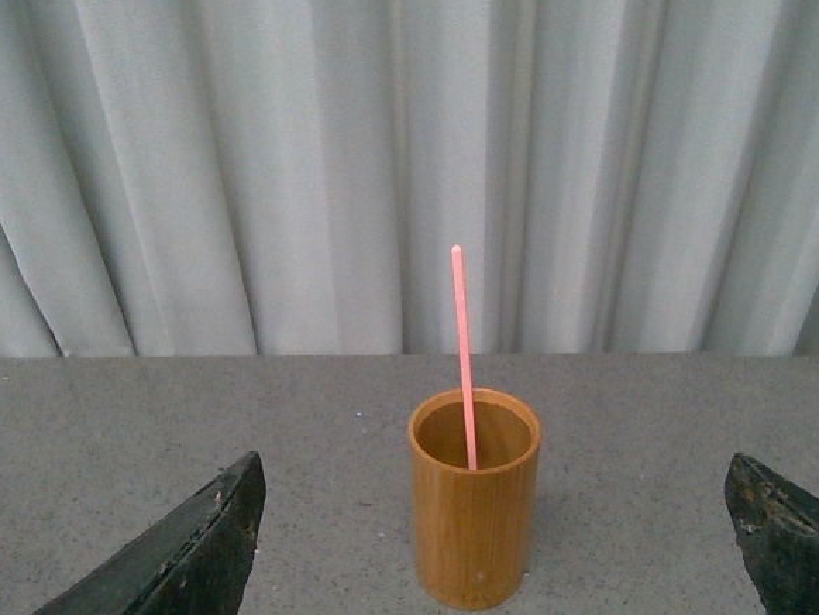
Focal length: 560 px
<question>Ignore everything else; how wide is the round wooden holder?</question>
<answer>around 7.4 cm</answer>
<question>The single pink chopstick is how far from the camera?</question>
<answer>around 37.7 cm</answer>
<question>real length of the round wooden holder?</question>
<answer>around 15.0 cm</answer>
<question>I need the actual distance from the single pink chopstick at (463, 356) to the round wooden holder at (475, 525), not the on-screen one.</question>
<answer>around 10.8 cm</answer>
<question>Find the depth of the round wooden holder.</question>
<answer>around 34.1 cm</answer>
